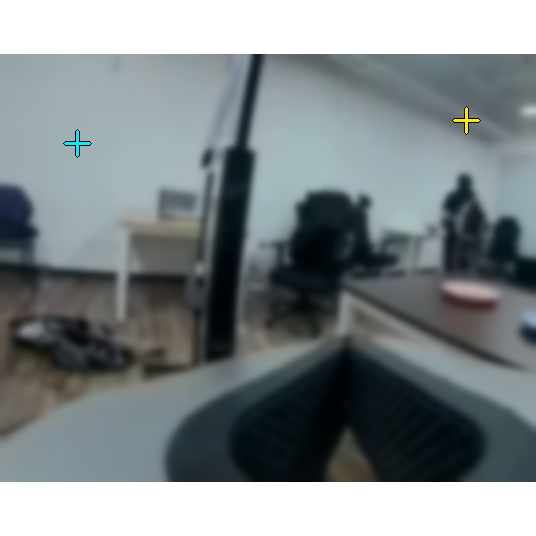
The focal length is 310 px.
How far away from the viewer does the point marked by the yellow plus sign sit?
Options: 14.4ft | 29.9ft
14.4ft
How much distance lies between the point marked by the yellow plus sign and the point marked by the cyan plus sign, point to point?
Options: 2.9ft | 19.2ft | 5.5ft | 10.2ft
19.2ft
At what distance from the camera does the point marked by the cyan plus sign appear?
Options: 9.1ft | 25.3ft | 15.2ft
9.1ft
